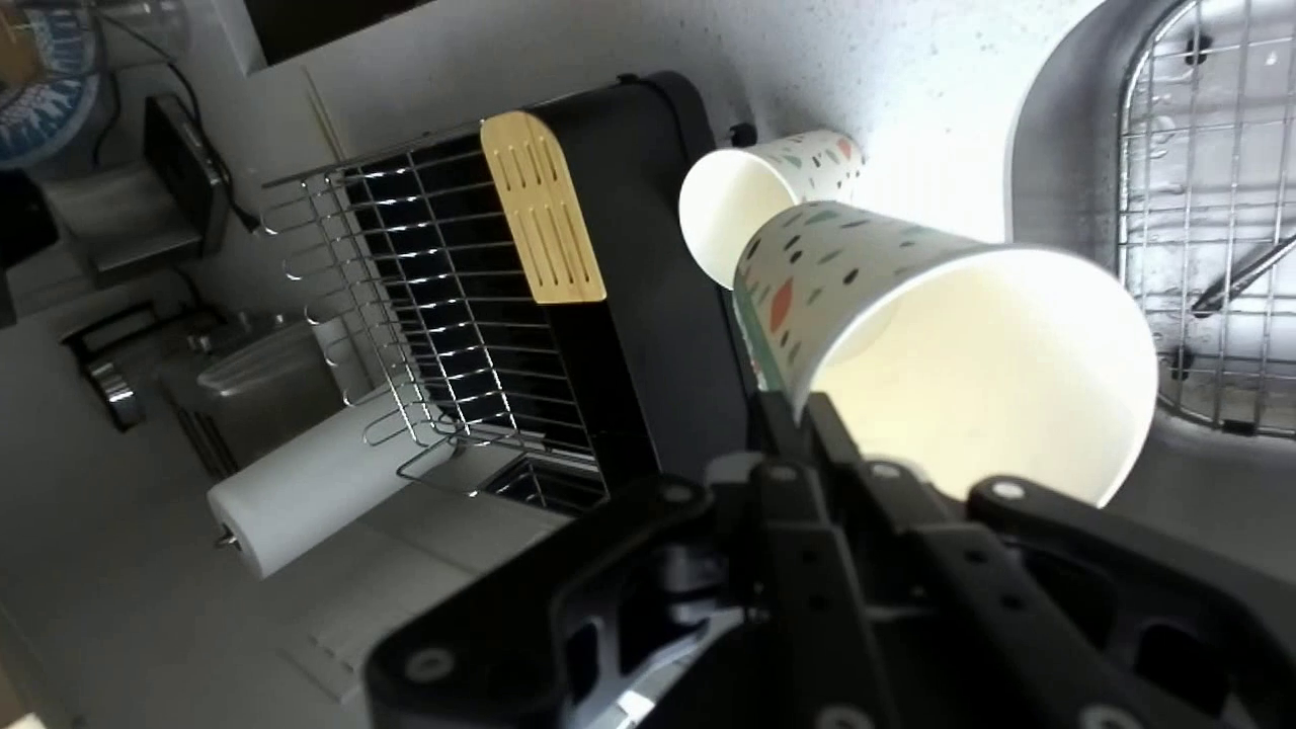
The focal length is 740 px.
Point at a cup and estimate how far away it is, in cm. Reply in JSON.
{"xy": [744, 183], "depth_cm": 43.7}
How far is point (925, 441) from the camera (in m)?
0.216
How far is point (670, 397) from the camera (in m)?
0.459
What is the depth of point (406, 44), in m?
0.738
